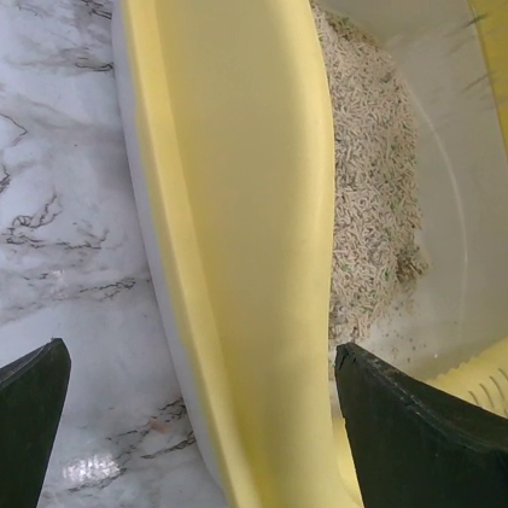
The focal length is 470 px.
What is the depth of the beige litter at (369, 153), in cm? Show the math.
True span ≈ 21.4 cm
Edge pixels: (363, 33), (378, 317)
Span in the image = √((378 - 363)² + (317 - 33)²) = 284 px
Depth = focal length × true span / span in the image = 470 × 21.4 / 284 = 35.4 cm
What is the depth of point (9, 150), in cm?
23.7
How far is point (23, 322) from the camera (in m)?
0.232
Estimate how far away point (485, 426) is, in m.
0.081
